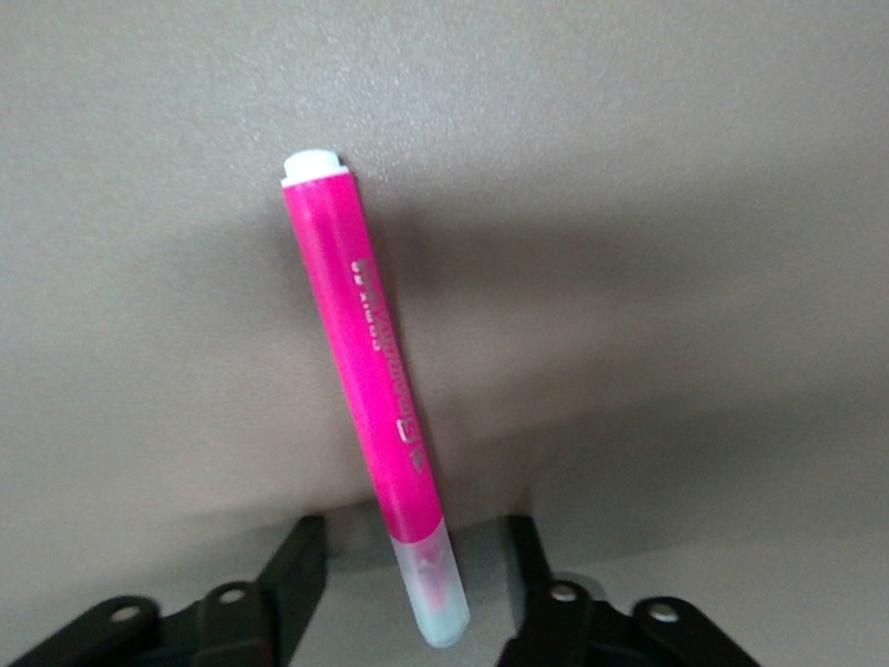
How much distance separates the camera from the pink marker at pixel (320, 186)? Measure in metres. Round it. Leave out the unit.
0.11

